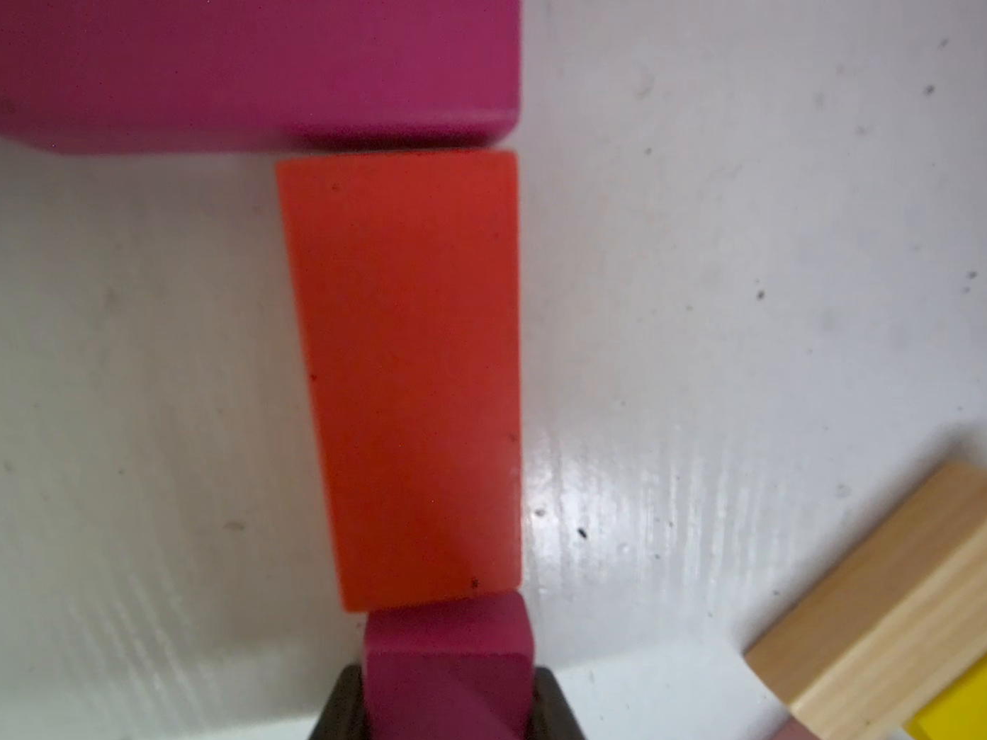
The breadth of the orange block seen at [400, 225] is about 1.1 inches.
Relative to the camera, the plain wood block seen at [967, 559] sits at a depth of 3.5 inches.
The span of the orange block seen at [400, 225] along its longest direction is 2.3 inches.
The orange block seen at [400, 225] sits 2.3 inches from the camera.
